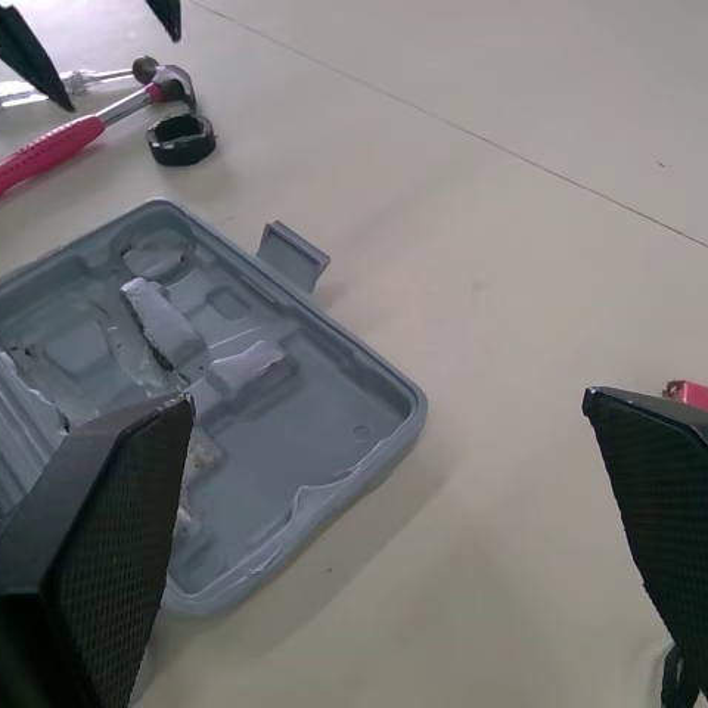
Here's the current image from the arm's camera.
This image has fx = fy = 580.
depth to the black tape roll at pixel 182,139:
380 millimetres
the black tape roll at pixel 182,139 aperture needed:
42 millimetres
